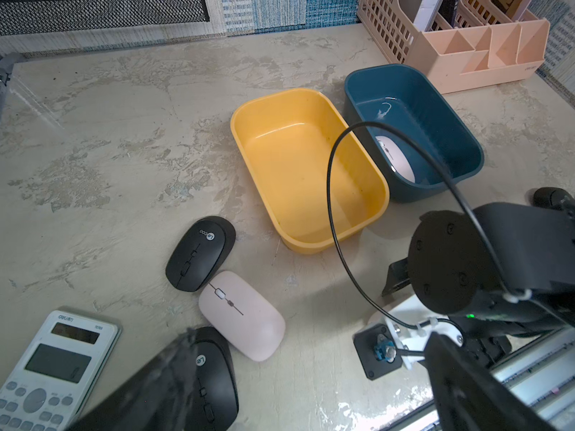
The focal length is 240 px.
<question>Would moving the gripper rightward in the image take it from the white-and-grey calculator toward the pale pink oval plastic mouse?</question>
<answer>yes</answer>
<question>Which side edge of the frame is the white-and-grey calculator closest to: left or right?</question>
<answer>left</answer>
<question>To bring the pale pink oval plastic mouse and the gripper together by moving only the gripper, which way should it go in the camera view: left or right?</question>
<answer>left</answer>
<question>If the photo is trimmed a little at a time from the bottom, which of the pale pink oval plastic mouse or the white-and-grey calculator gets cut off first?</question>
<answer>the white-and-grey calculator</answer>
